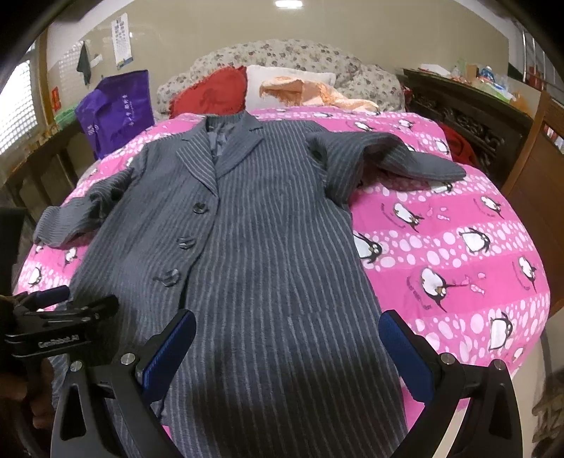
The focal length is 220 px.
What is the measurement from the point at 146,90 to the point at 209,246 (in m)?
0.842

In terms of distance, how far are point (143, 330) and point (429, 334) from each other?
29.2cm

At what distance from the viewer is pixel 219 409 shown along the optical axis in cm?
12.2

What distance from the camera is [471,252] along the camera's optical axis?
0.715ft

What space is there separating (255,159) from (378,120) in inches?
15.33

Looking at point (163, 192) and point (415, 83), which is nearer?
point (163, 192)

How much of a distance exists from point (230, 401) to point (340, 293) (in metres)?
0.135

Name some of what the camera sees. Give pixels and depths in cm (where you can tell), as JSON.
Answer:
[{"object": "red cushion", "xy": [212, 93], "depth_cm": 76.9}, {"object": "purple bag", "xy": [113, 109]}]

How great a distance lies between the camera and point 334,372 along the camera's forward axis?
0.145 meters

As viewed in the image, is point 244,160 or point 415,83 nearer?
point 244,160

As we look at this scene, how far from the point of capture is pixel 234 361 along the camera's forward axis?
14.8cm

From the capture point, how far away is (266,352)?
0.511 ft

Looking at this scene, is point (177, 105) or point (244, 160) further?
point (177, 105)

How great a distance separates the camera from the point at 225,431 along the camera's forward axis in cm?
11.0

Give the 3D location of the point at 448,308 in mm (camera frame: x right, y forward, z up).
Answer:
(190, 193, -69)

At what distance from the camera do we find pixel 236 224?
10.78 inches

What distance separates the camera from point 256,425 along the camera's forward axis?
0.379 ft

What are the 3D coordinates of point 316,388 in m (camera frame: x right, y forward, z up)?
(0.024, 0.137, -0.103)
